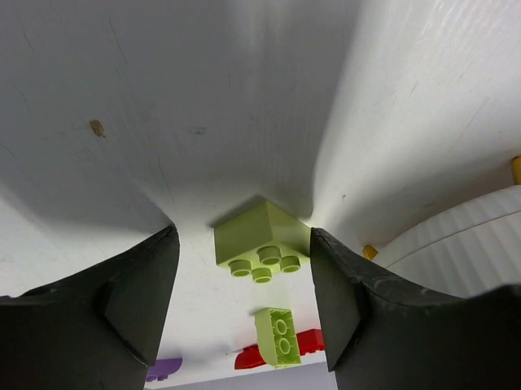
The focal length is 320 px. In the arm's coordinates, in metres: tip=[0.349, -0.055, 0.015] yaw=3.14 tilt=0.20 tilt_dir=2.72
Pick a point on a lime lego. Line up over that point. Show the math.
Lime lego: at (259, 239)
Where the gripper would land: (243, 233)
Gap right in the image ≈ 0.006 m
Gap up in the image ≈ 0.013 m
Image right, in the arm's axes = (cos(yaw), sin(yaw)) = (cos(3.14), sin(3.14)) = (-1.000, 0.002)
Image up, in the arm's axes = (-sin(yaw), cos(yaw)) = (-0.002, -1.000)
Move = gap right × image right + gap up × image up = 0.006 × (-1.000, 0.002) + 0.013 × (-0.002, -1.000) = (-0.006, -0.013) m
New position = tip + move = (0.349, -0.055) + (-0.006, -0.013) = (0.343, -0.068) m
Length of the move = √((-0.006)² + (-0.013)²) = 0.014 m
Lined up already (within 0.02 m)? 0.014 < 0.02, so yes
